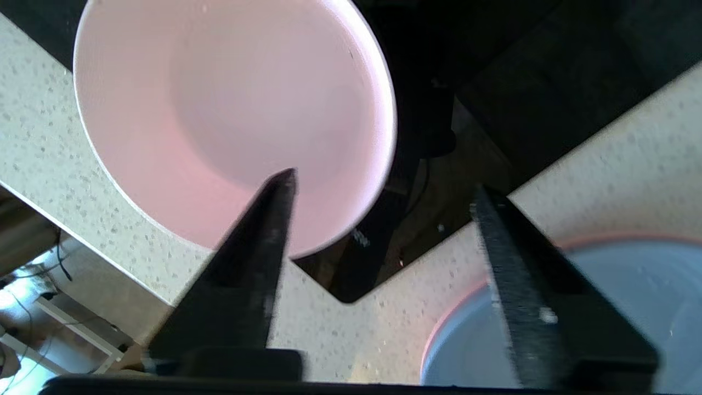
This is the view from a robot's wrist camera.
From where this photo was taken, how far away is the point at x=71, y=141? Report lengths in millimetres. About 197 mm
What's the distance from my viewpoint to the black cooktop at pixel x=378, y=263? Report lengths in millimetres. About 213 mm
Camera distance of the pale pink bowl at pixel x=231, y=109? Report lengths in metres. About 0.174 m
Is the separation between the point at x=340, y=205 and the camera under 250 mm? Yes
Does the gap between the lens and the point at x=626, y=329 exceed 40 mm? Yes
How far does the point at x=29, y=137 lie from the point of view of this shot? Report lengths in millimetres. About 198 mm
